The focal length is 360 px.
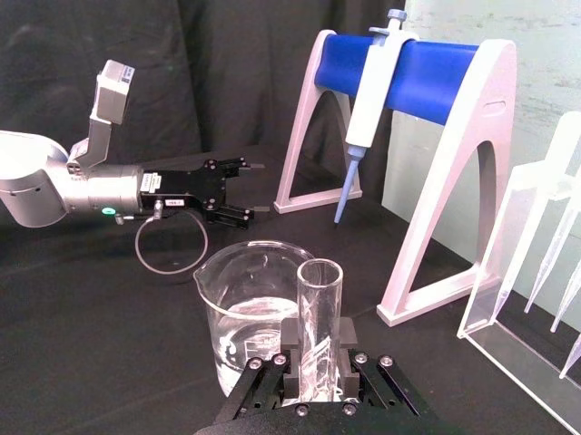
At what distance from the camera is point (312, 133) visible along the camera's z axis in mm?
925

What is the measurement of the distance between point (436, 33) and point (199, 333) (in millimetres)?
780

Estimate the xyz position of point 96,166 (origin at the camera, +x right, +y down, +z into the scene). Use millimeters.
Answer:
(-216, -58, 397)

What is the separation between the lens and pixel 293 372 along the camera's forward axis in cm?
13.4

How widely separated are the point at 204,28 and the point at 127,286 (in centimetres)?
57.4

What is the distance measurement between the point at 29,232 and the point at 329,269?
58.6cm

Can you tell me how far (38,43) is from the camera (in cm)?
64.3

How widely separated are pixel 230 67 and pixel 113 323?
2.020 feet

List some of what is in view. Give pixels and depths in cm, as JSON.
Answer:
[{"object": "test tube", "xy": [318, 313], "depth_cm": 13.2}]

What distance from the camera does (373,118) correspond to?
387 mm

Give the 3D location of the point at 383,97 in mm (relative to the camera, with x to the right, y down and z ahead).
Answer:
(100, -129, 380)

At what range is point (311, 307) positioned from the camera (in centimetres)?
13.1

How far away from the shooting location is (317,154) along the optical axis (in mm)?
958

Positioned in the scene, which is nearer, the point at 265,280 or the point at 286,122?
the point at 265,280

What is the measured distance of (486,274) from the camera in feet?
1.079

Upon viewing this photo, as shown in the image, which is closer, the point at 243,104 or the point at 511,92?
the point at 511,92

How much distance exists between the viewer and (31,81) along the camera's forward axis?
26.17 inches
